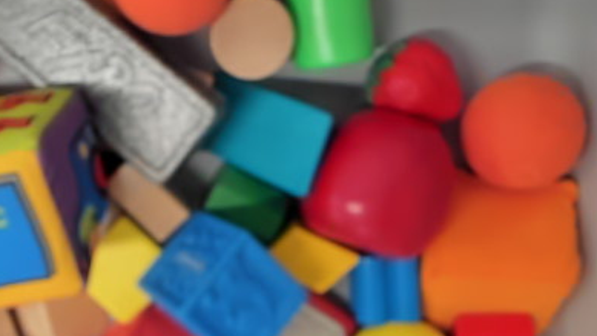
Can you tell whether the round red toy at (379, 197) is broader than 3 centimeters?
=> yes
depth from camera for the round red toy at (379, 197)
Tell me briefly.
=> The depth is 38.4 centimeters.
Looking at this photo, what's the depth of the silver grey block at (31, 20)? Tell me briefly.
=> Around 38.5 centimeters.
